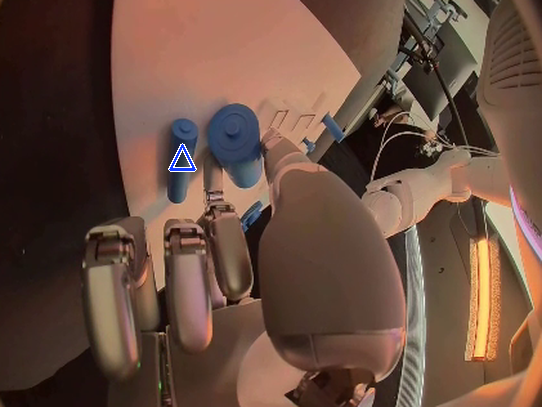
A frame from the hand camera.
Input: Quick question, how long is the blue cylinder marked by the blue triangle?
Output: 47 millimetres
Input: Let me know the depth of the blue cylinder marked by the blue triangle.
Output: 86 millimetres
